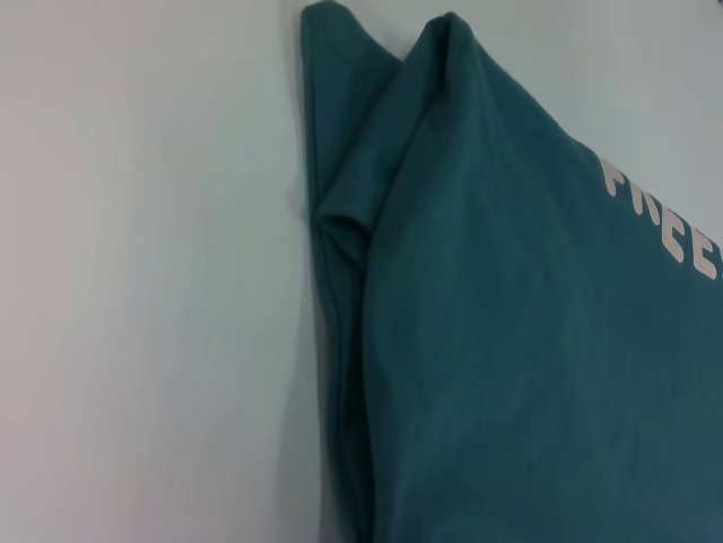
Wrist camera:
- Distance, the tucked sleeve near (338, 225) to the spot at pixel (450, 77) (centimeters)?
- 10.8 centimeters
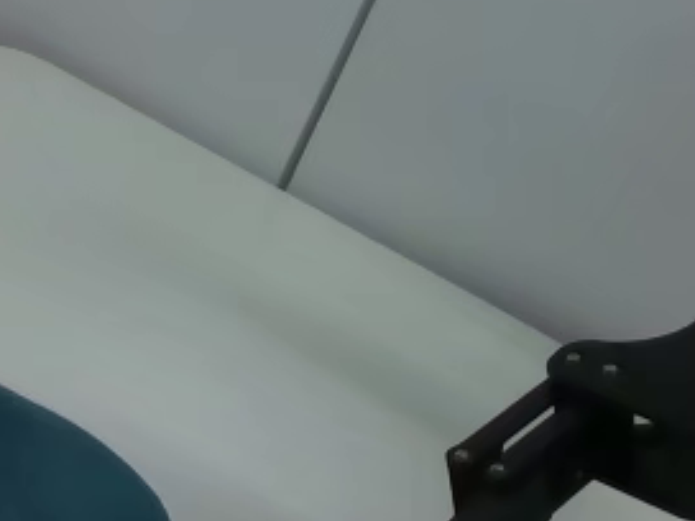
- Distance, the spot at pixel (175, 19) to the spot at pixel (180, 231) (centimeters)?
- 18.5 centimeters
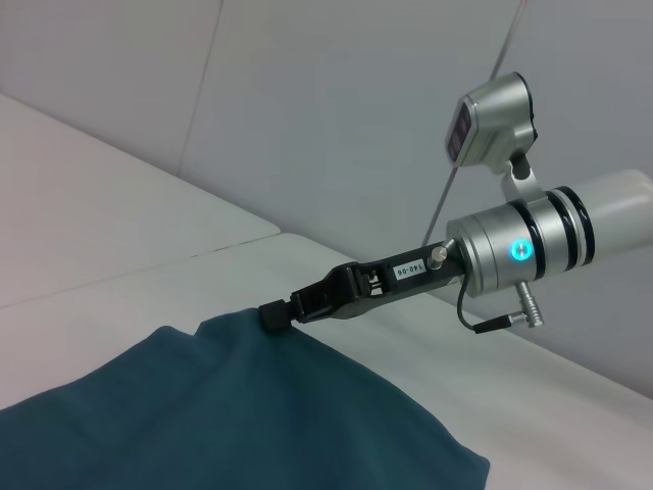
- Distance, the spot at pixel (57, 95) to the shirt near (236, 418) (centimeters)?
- 79.1 centimeters
